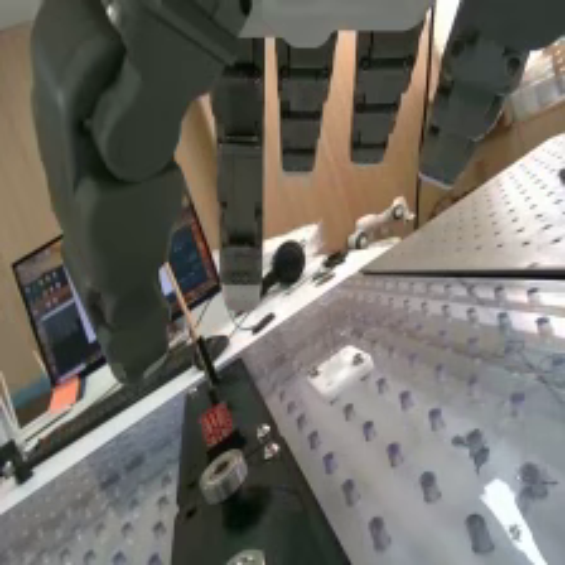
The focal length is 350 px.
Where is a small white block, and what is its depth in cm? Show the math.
Position in the image: (339, 372)
Edge pixels: (330, 356), (348, 381)
Span in the image = √((348 - 330)² + (381 - 356)²) = 31 px
Real span ≈ 2.2 cm
Distance from the camera = focal length · real span / span in the image = 350 · 2.2 / 31 = 24.8 cm
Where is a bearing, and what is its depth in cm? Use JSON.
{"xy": [228, 472], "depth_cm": 16.4}
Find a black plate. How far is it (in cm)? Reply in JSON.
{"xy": [281, 530], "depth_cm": 14.0}
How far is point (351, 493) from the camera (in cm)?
14.9
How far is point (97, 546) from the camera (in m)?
0.223
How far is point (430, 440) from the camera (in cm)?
15.2
